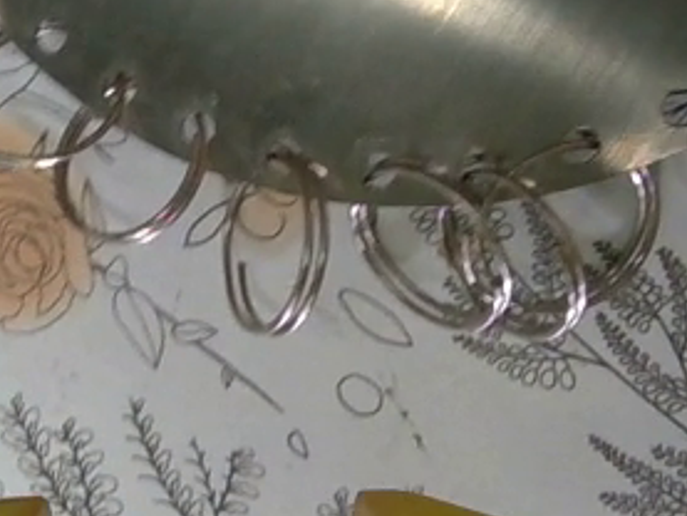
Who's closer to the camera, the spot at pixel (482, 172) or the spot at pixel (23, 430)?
spot at pixel (482, 172)
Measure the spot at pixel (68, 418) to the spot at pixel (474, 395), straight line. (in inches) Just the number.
2.3
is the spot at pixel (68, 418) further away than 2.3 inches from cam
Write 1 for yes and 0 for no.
1
